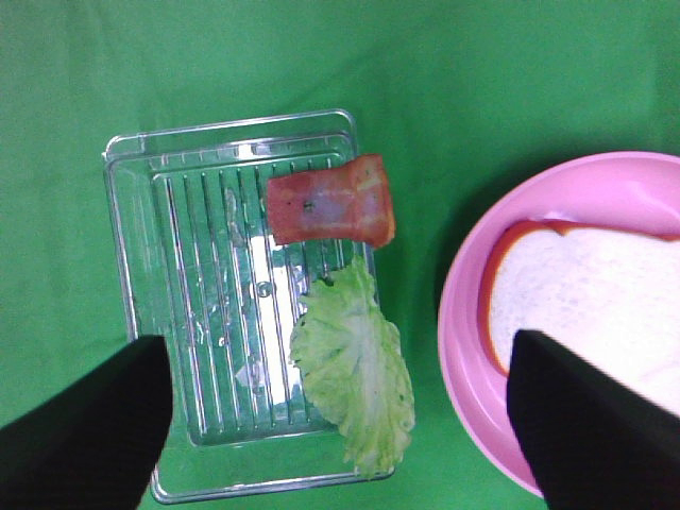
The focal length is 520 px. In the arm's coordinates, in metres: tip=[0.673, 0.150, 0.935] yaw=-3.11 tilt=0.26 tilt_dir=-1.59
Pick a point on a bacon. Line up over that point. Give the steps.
Bacon: at (341, 202)
Going straight down, the gripper lands at: (326, 250)
Offset right in the picture ~ 0.008 m
Offset up in the picture ~ 0.030 m
Picture right, in the arm's axes = (cos(yaw), sin(yaw)) = (cos(-3.11), sin(-3.11)) = (-1.000, -0.032)
Picture up, in the arm's axes = (-sin(yaw), cos(yaw)) = (0.032, -1.000)
Move = offset right * picture right + offset up * picture up = 0.008 * (-1.000, -0.032) + 0.030 * (0.032, -1.000) = (-0.007, -0.030) m
New position = tip + move = (0.673, 0.150) + (-0.007, -0.030) = (0.666, 0.120) m
Length of the move = sqrt((-0.007)**2 + (-0.030)**2) = 0.031 m
Lined up to begin with (within 0.02 m)? 0.031 >= 0.02, so no
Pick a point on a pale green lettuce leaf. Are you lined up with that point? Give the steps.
Pale green lettuce leaf: at (345, 351)
Going straight down, the gripper lands at: (326, 250)
Offset right in the picture ~ 0.012 m
Offset up in the picture ~ -0.058 m
Picture right, in the arm's axes = (cos(yaw), sin(yaw)) = (cos(-3.11), sin(-3.11)) = (-1.000, -0.032)
Picture up, in the arm's axes = (-sin(yaw), cos(yaw)) = (0.032, -1.000)
Move = offset right * picture right + offset up * picture up = 0.012 * (-1.000, -0.032) + (-0.058) * (0.032, -1.000) = (-0.014, 0.058) m
New position = tip + move = (0.673, 0.150) + (-0.014, 0.058) = (0.659, 0.208) m
Length of the move = sqrt((-0.014)**2 + 0.058**2) = 0.060 m
Lined up (within 0.02 m)? 0.060 >= 0.02, so no
